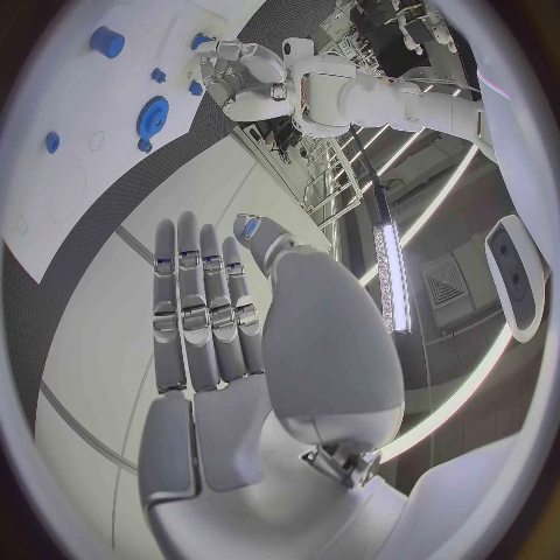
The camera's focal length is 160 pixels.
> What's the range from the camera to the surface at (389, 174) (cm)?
about 210.3 centimetres
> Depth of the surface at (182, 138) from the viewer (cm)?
about 29.9 centimetres
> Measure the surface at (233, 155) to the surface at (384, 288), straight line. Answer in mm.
about 1241 millimetres
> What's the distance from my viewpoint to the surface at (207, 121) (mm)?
about 344 millimetres
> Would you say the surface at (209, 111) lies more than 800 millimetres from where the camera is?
no
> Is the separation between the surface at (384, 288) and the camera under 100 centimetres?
yes
